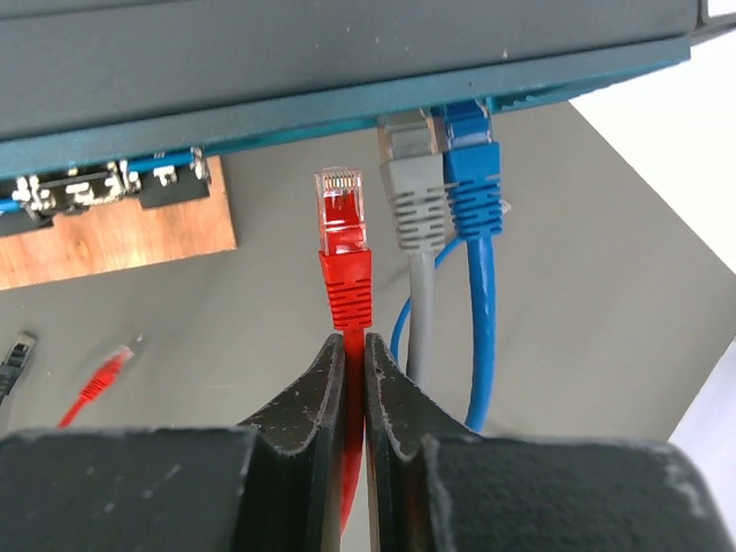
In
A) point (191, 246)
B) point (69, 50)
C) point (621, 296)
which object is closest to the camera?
point (69, 50)

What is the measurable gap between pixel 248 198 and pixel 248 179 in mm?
15

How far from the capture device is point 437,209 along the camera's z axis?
0.354ft

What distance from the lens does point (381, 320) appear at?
0.404 meters

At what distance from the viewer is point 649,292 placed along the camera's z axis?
47.5 centimetres

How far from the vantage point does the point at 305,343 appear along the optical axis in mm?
389

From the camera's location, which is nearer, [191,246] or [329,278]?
[329,278]

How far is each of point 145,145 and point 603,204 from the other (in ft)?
1.542

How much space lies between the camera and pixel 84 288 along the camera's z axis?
341mm

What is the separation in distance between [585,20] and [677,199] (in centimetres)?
47.8

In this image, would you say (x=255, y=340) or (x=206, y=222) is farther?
(x=255, y=340)

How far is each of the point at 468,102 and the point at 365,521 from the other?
0.412m

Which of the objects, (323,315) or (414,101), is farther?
(323,315)

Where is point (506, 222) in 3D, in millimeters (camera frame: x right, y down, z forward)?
(131, -54, 425)

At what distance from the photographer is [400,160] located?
0.103m

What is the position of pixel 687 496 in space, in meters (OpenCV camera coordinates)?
(0.025, 0.017, 0.035)

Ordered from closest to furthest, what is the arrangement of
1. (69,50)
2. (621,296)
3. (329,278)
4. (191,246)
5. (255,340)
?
1. (69,50)
2. (329,278)
3. (191,246)
4. (255,340)
5. (621,296)

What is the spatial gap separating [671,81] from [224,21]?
1.692 feet

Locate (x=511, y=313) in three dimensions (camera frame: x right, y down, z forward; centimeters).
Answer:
(13.9, 3.3, 43.7)

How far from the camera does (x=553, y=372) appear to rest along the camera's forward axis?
0.456m

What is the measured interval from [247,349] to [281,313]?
4.1 cm

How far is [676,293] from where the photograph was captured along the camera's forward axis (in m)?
0.485

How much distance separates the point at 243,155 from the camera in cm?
36.0
